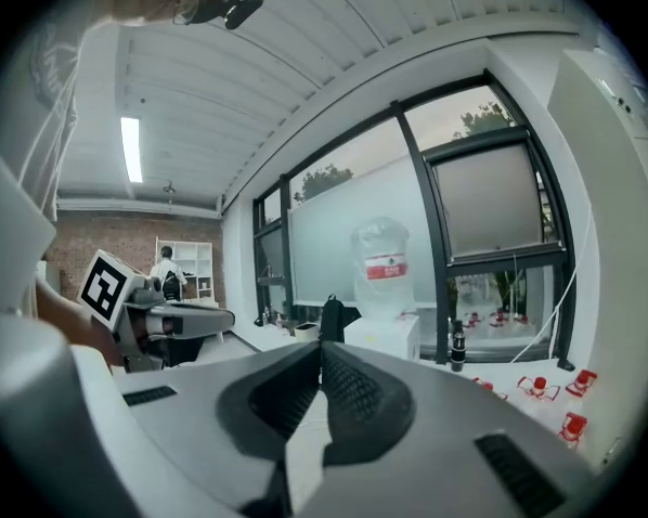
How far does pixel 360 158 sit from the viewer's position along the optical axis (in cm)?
144.8

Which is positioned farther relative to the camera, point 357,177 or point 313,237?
point 313,237

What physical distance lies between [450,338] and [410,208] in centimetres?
106.6

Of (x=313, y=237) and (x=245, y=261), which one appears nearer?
(x=313, y=237)

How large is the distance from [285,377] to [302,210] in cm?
201.9

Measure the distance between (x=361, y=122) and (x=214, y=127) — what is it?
1.669 meters

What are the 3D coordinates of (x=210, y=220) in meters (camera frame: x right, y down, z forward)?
(-2.322, -0.794, 2.917)

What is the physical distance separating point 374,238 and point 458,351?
917 millimetres

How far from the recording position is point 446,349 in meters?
0.874

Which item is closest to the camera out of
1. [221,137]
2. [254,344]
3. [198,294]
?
[221,137]

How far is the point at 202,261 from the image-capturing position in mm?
2596

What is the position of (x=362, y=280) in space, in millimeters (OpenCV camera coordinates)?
(174, 96, 722)

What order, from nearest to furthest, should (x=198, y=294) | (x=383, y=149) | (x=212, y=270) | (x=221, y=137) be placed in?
(x=383, y=149)
(x=221, y=137)
(x=198, y=294)
(x=212, y=270)

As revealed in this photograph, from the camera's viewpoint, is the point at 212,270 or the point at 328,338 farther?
the point at 212,270

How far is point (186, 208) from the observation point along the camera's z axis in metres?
2.374

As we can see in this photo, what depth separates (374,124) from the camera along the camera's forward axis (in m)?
1.303

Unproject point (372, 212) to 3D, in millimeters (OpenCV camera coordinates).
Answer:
(420, -403, 1364)

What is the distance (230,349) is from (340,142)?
10.385ft

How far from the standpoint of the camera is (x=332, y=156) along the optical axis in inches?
66.27

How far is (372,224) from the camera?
0.694m

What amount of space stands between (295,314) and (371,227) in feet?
5.442

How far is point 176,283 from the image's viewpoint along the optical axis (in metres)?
1.660

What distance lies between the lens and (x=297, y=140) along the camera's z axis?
62.93 inches
